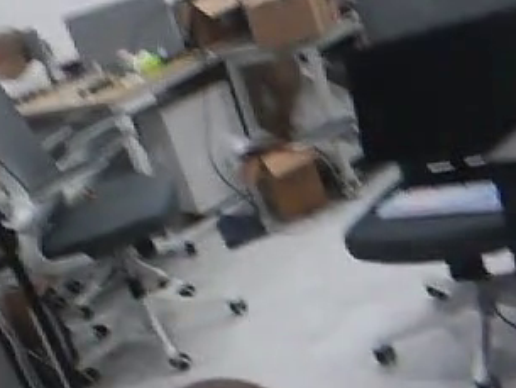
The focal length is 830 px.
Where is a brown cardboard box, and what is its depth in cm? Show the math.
Location: (286, 17)
Opposite edges: (251, 26), (334, 5)
Apparent span = √((334 - 251)² + (26 - 5)²) = 86 px
Real span ≈ 33.0 cm
Distance = focal length × real span / apparent span = 830 × 33.0 / 86 = 318.5 cm
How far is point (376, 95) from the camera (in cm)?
209.9
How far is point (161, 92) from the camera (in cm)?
354.9
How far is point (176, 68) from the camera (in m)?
3.509
